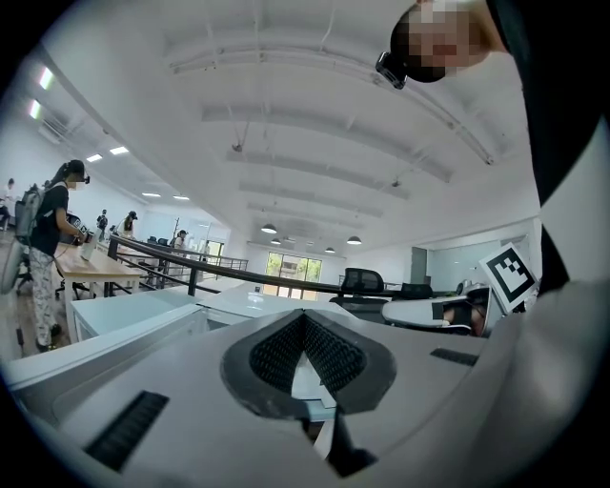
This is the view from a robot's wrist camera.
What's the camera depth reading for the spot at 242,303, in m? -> ~0.37 metres.
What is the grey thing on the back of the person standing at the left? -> A backpack
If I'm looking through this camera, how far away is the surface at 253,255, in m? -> ~5.65 metres.
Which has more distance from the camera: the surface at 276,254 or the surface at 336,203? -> The surface at 276,254.
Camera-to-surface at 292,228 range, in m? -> ~6.12 metres.
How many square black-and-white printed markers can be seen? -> One
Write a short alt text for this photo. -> A fisheye view from a gripper in a bright, white-ceilinged room with desks and several people.
